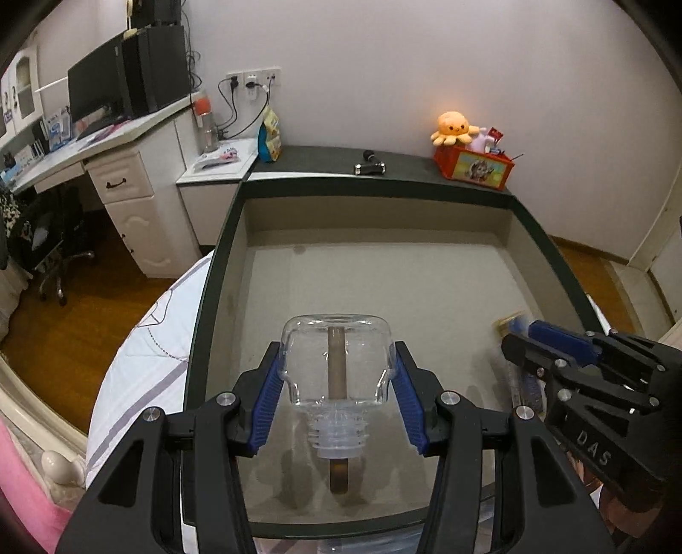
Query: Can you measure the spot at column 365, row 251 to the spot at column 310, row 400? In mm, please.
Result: 157 mm
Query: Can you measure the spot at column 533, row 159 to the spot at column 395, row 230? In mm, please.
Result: 1456 mm
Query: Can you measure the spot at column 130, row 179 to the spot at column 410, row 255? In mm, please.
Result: 934 mm
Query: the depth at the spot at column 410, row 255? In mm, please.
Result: 232 mm
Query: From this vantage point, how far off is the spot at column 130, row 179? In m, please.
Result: 0.647 m
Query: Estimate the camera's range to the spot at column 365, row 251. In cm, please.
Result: 23.2 cm
